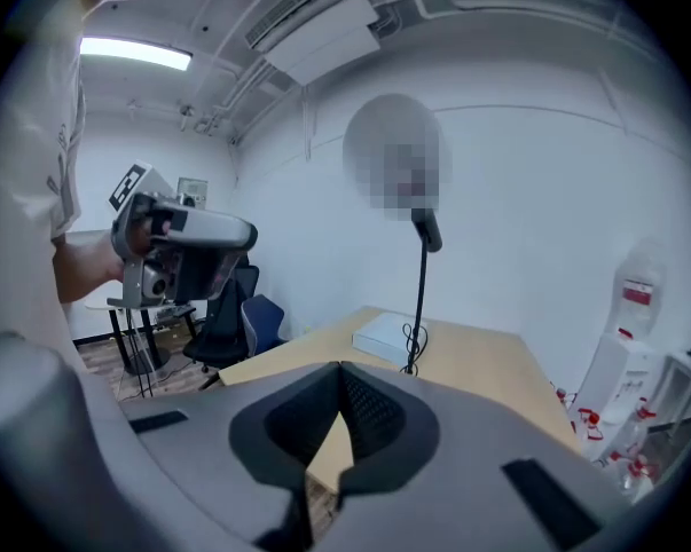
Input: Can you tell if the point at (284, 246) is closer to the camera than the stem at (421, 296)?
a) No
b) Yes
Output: a) No
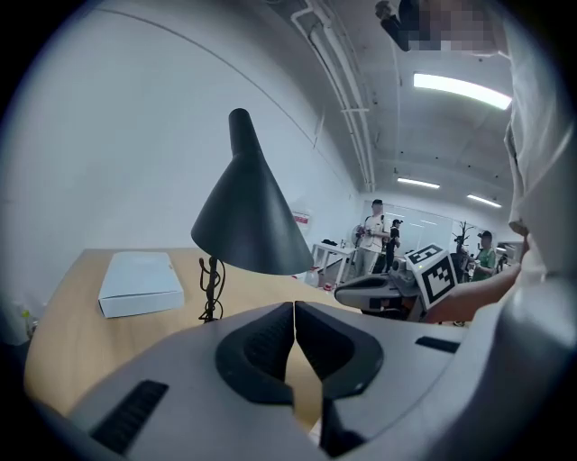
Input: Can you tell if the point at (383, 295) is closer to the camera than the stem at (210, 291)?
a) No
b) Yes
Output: b) Yes
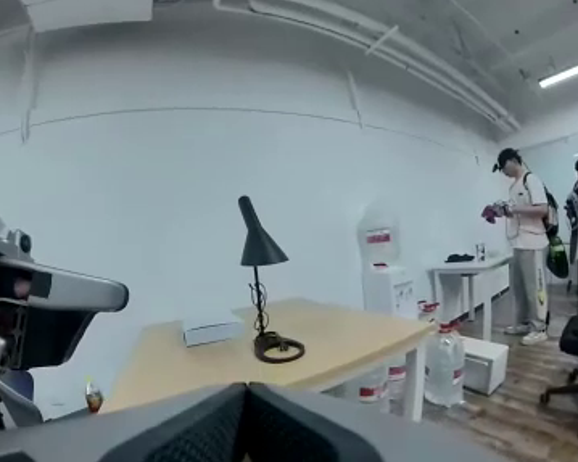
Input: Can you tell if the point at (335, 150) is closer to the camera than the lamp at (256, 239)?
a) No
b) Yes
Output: a) No
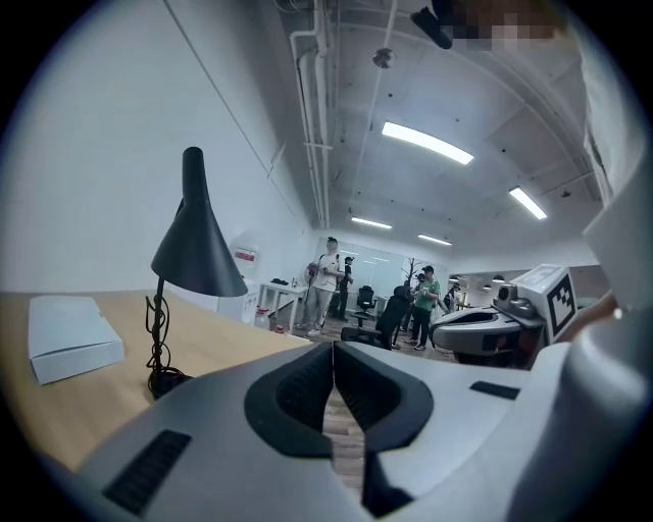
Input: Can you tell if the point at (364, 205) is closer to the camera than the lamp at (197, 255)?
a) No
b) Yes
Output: a) No
